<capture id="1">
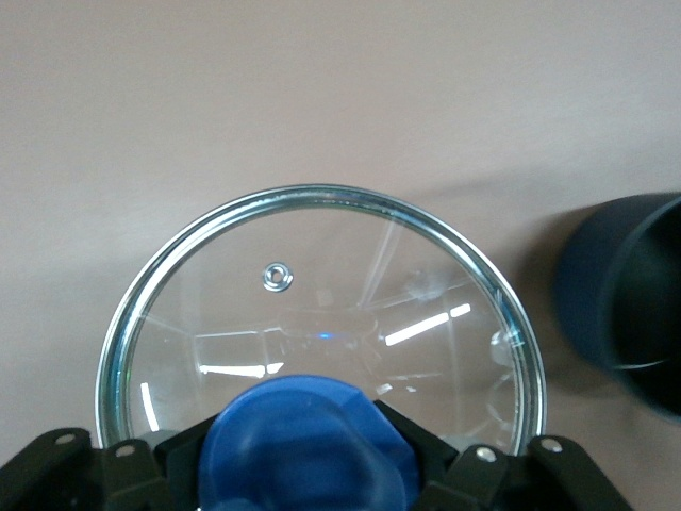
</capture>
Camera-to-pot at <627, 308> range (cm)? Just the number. 35.4
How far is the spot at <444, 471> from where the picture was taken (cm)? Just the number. 10.2
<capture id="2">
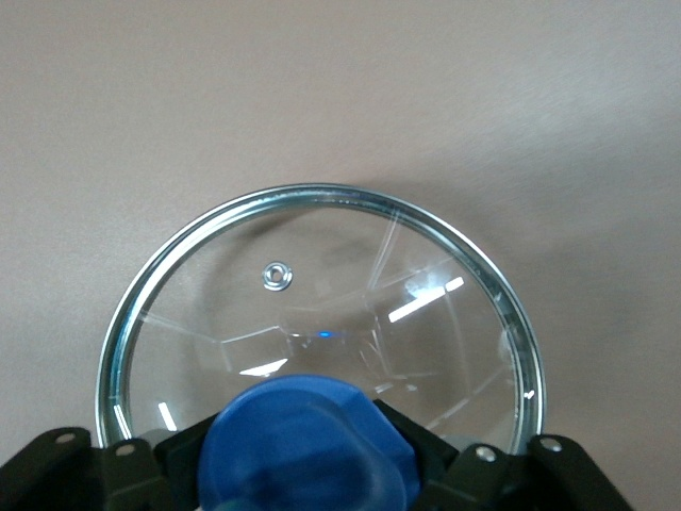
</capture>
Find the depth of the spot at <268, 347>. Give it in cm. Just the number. 19.6
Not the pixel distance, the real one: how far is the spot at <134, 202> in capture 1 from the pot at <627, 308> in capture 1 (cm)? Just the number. 43.4
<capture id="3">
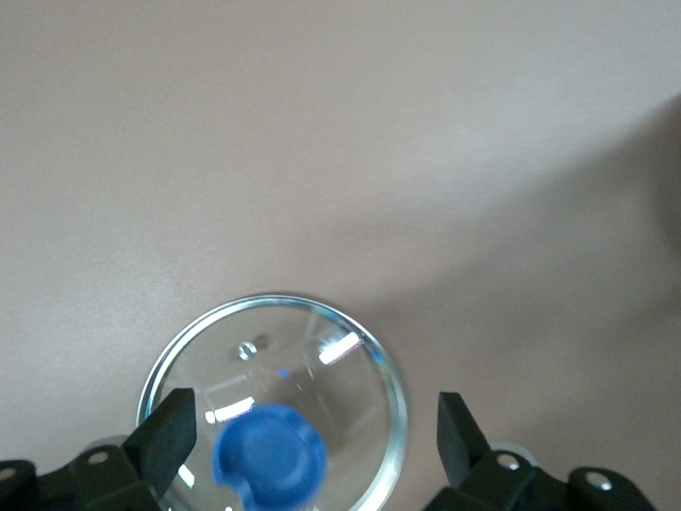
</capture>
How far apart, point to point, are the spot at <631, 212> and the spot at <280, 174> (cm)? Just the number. 25.9
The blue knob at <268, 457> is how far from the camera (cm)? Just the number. 21.1
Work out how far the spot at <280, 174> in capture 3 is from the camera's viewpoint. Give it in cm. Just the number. 27.9
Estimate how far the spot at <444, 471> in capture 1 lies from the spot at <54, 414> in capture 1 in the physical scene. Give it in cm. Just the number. 39.8
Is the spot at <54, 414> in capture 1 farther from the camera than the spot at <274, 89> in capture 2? Yes
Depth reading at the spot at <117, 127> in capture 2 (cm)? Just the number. 20.0
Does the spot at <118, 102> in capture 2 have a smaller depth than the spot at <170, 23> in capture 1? Yes
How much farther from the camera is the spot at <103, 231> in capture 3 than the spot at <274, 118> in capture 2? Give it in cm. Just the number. 6.6
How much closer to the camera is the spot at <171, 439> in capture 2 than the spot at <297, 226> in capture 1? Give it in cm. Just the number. 21.3
